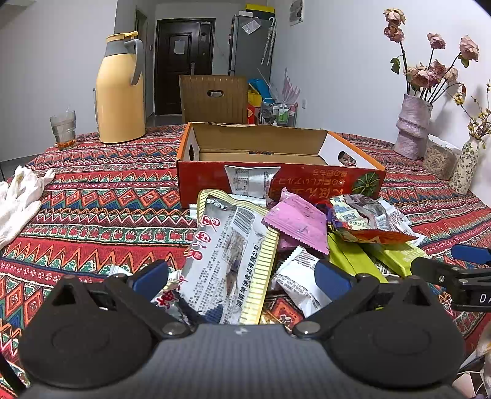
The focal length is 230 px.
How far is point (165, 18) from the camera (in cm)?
327.7
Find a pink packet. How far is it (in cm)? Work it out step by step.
Pixel: (298, 224)
Endpoints: (273, 206), (327, 233)
Size in pixels = sqrt((327 - 273)**2 + (233 - 206)**2) = 60 px
Actual size ~ 6.6 cm
Distance from the camera = focal length * actual size / size in pixels = 230 * 6.6 / 60 = 25.3 cm
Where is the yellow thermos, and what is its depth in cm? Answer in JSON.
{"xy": [120, 92], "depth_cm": 47.8}
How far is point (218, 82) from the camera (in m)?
1.142
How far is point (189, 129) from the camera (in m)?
0.406
